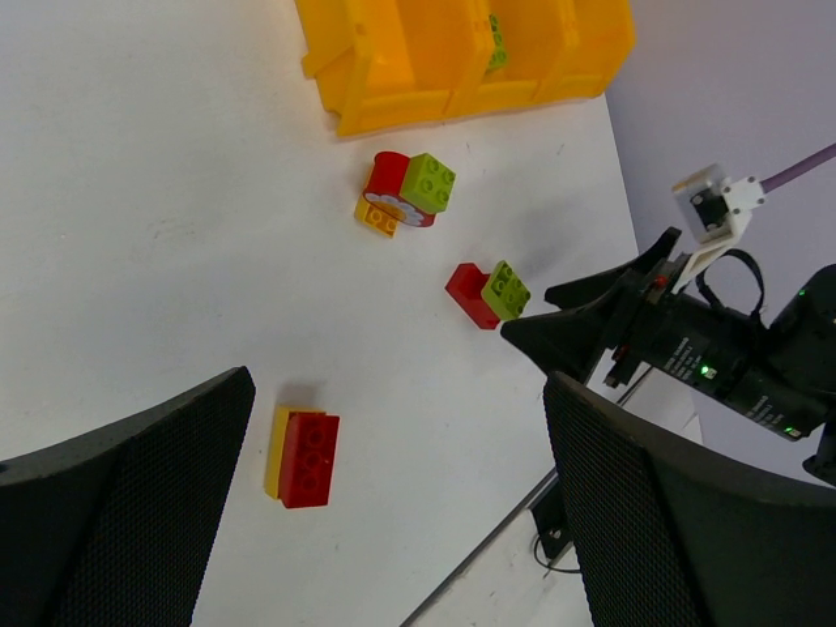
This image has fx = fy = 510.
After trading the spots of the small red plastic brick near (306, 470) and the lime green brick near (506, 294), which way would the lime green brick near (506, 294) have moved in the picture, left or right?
left
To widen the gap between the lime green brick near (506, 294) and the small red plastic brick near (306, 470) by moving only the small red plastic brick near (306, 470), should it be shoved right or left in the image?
left
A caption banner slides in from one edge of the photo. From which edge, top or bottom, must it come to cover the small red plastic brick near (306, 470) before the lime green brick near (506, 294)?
bottom
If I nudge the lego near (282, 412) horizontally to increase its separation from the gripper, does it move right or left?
left
